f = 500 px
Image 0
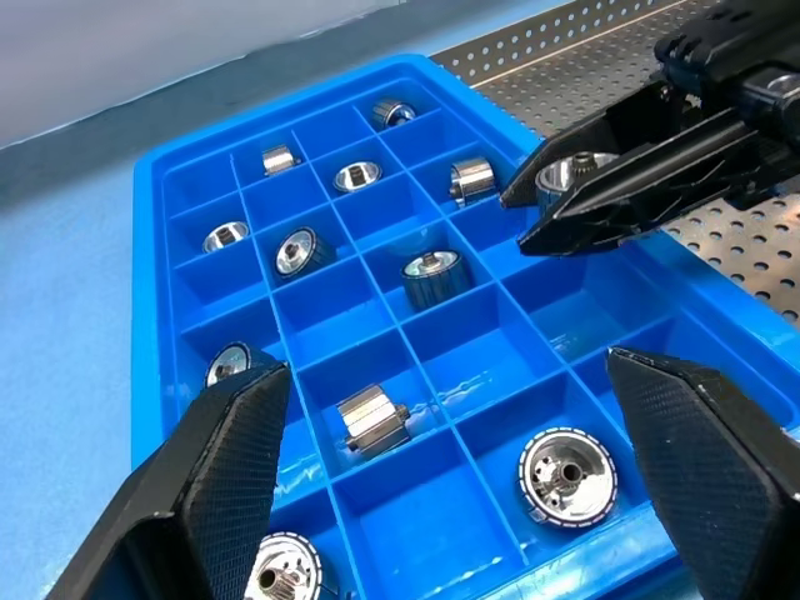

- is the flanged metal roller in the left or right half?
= right
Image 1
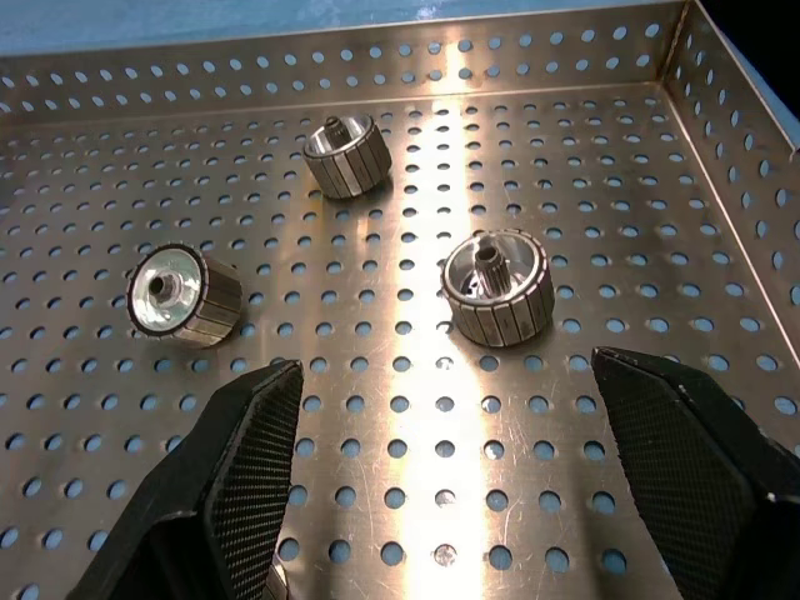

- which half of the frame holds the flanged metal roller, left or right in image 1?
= left
